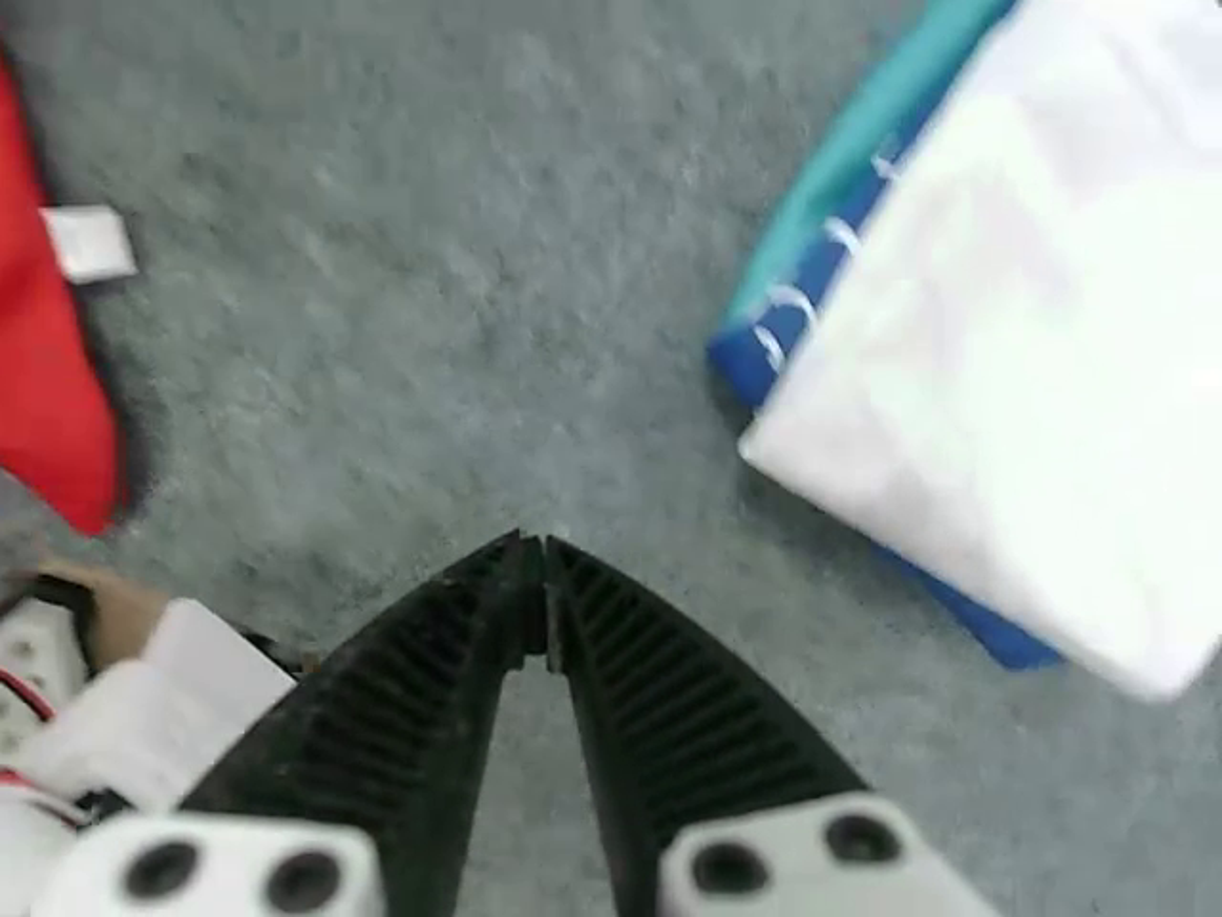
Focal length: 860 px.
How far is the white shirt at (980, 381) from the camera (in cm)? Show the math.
Physical size ≈ 15.9 cm
Opposite edges: (980, 44), (980, 604)
Size in pixels = 604 - 44 = 560 px
Distance = focal length × physical size / size in pixels = 860 × 15.9 / 560 = 24.4 cm
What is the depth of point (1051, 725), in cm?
34.2
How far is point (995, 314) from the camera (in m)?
0.24
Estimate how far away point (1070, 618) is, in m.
0.25
